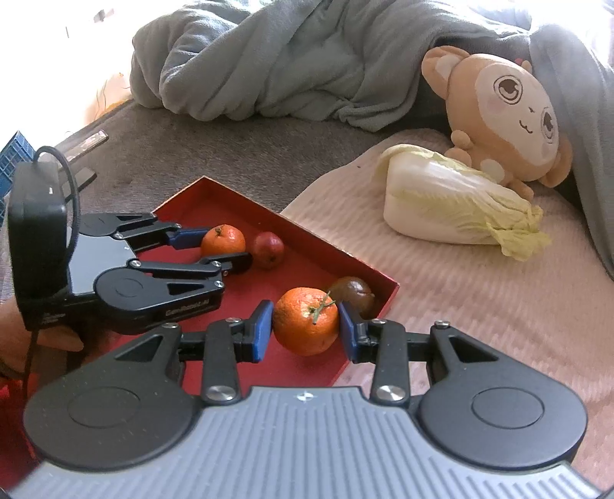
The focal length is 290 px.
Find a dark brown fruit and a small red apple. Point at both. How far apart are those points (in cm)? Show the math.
Dark brown fruit: at (352, 293), depth ≈ 20.1 cm
Small red apple: at (268, 247), depth ≈ 24.5 cm
Offset across the image ≈ 7.2 cm
Depth offset = 24.5 - 20.1 = 4.4 cm
Total distance = √(offset across the image² + depth offset²) = √(7.2² + 4.4²) = 8.4 cm
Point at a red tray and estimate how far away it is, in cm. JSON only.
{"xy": [300, 232], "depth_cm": 24.8}
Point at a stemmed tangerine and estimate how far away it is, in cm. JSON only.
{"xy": [305, 326], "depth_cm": 13.0}
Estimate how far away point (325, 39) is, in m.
0.390
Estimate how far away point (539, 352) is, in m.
0.179
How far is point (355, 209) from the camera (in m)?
0.293
